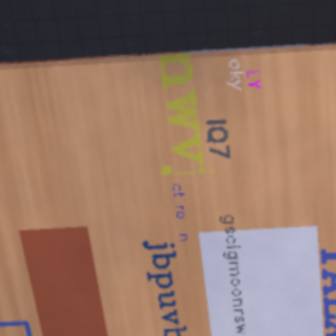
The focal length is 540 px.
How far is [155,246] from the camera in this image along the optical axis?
0.245m

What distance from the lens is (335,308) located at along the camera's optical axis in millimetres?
232

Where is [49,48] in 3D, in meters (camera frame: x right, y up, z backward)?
(-0.177, 0.188, -0.944)

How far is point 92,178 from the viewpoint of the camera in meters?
0.244

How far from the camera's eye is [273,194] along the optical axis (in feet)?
0.742

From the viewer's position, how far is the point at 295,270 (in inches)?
9.15

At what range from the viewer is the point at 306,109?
21.4 centimetres

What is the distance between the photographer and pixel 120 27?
90.6 cm

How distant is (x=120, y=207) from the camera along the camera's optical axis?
24.4cm

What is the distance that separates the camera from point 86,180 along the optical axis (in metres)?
0.245
